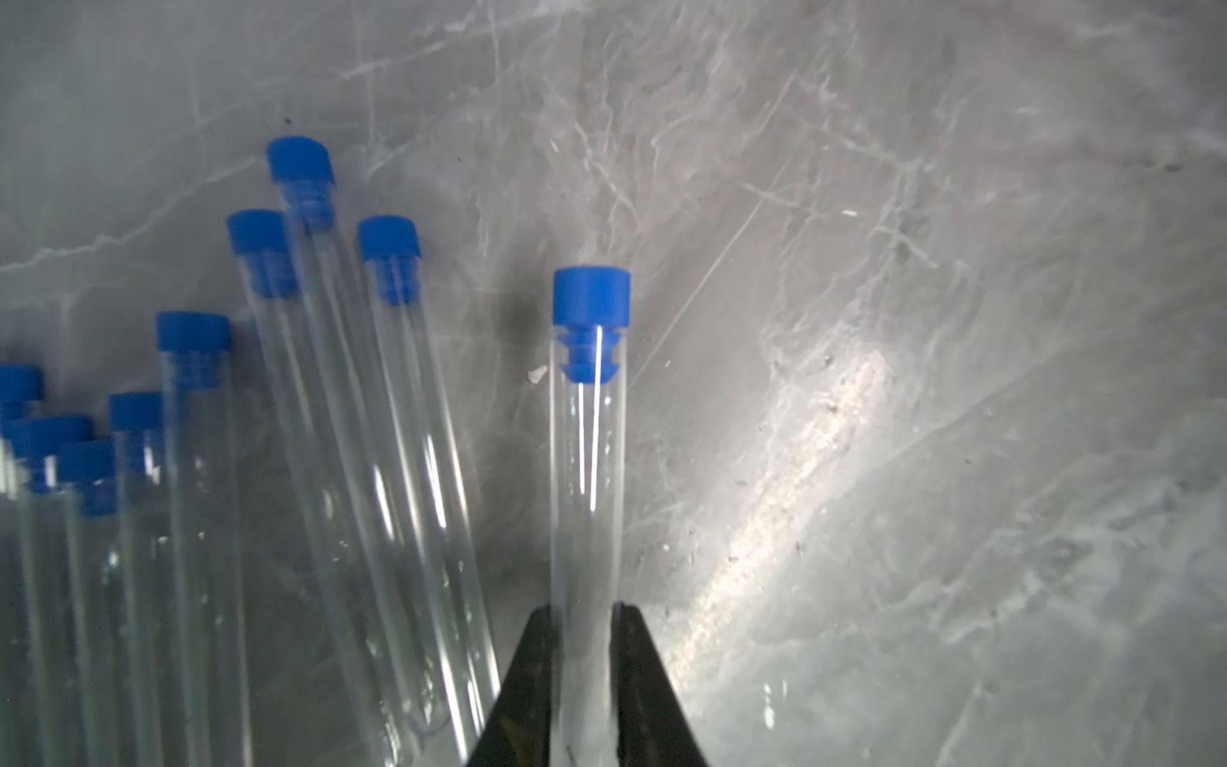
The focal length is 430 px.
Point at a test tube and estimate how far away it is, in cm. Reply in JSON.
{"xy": [193, 337], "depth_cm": 12.1}
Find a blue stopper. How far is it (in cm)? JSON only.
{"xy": [390, 246], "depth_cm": 11.8}
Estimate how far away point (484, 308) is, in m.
0.125
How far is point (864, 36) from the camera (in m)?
0.120
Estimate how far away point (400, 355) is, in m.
0.126
